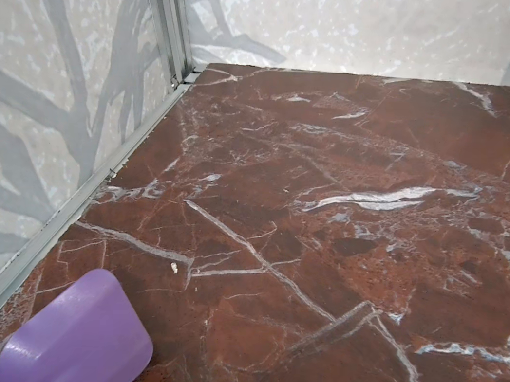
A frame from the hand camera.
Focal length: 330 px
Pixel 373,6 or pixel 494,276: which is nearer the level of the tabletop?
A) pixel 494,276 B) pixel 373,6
A) pixel 494,276
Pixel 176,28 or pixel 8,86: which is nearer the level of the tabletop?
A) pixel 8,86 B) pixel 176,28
B) pixel 176,28
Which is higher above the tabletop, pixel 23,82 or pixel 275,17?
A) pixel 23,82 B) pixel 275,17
A) pixel 23,82
